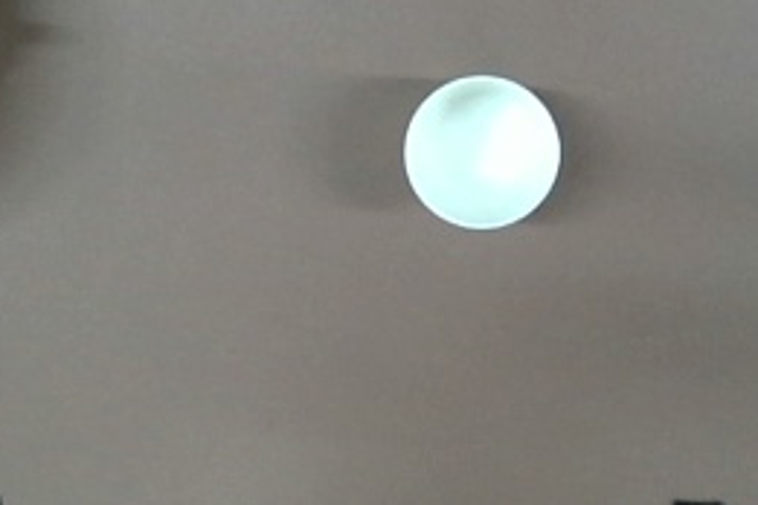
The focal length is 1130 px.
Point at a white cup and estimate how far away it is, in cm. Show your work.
Pixel: (486, 137)
Opposite edges: (405, 152), (559, 152)
Apparent span = 559 − 405 = 154 px
Physical span ≈ 8.0 cm
Distance from the camera = focal length × physical span / apparent span = 1130 × 8.0 / 154 = 58.7 cm
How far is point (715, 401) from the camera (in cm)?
66.5
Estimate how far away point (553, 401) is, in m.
0.667
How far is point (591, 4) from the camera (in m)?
0.636
